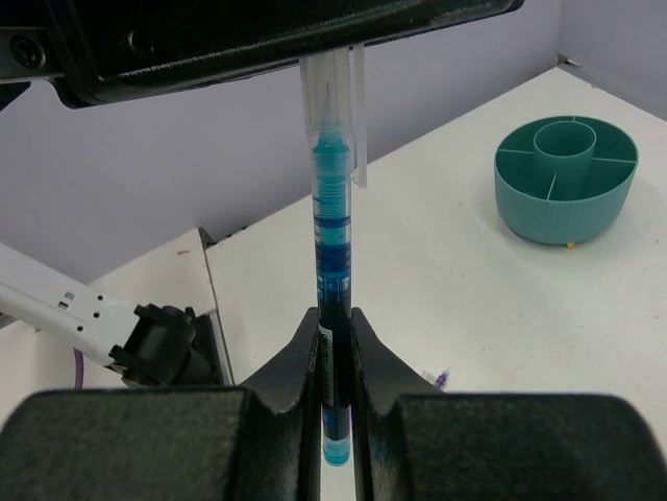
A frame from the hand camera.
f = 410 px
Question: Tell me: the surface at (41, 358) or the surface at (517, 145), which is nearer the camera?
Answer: The surface at (517, 145).

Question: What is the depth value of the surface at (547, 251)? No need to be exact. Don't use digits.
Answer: Fifty-one centimetres.

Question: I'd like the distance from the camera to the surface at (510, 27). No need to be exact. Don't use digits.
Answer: Sixty-nine centimetres.

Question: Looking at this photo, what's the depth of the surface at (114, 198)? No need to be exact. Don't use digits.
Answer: Sixty-four centimetres.

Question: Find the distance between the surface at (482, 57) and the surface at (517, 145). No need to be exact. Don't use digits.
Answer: Twenty-eight centimetres.

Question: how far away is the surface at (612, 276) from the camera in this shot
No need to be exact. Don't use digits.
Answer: Forty-seven centimetres.

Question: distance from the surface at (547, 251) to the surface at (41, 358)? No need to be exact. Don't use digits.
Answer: Seventy-seven centimetres.

